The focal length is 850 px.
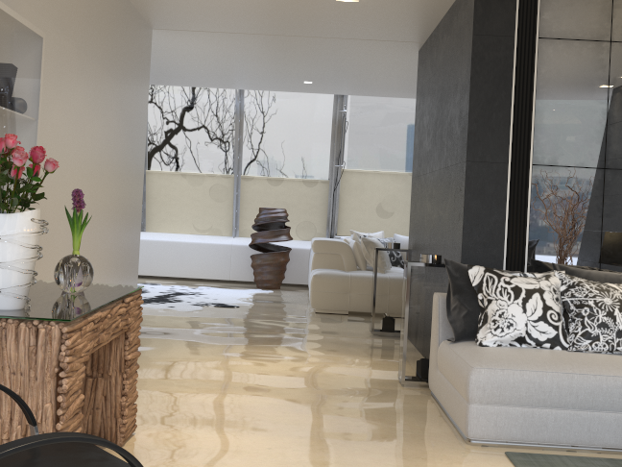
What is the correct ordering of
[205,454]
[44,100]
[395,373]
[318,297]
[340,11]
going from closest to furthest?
[205,454], [44,100], [395,373], [340,11], [318,297]

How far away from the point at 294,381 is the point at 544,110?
255 cm

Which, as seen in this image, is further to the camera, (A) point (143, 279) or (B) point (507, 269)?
(A) point (143, 279)

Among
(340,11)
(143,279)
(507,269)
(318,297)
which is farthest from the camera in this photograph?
(143,279)

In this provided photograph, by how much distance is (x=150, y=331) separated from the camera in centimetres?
793

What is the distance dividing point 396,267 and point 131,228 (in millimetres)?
2637

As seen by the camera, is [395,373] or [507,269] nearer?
[507,269]

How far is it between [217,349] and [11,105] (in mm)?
3610

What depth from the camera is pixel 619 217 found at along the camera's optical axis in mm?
5914

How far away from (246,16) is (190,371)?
10.7ft

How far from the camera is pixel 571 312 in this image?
517 cm

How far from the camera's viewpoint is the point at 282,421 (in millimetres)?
4818

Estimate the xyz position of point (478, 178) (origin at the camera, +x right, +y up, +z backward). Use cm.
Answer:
(115, 38, -590)

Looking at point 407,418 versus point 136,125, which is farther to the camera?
point 136,125

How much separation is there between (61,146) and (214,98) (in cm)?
804

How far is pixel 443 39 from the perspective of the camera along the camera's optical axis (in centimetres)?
711

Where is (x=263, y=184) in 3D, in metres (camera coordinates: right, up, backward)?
(-0.77, 0.80, -13.71)

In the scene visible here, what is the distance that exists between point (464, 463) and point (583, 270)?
189 cm

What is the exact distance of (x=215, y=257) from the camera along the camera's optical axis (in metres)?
13.5

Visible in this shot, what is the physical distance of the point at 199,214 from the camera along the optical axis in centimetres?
1387

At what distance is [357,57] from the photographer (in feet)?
30.2

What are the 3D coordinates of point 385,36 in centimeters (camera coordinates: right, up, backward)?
(71, 188, -811)

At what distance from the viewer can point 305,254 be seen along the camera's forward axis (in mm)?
13488
